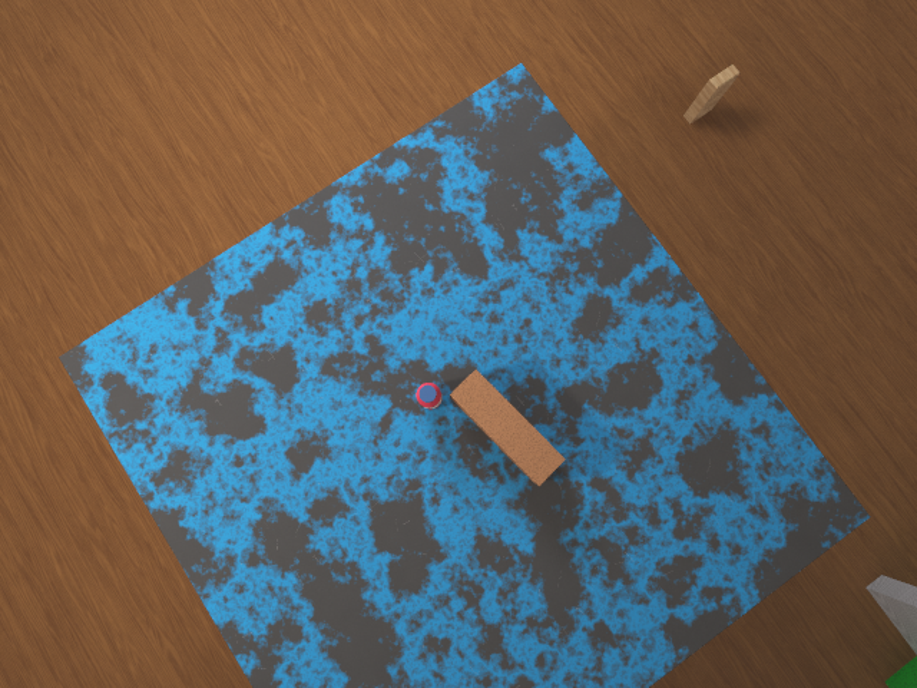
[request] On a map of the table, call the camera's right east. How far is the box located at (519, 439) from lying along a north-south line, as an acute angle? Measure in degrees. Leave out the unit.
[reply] 45
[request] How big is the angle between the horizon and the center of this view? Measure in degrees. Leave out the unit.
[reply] 81
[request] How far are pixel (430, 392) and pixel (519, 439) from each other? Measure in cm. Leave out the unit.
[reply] 17.8
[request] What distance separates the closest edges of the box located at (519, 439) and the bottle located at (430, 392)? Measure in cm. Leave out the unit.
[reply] 1.6
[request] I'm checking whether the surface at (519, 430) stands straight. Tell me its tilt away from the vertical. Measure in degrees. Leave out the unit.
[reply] 90
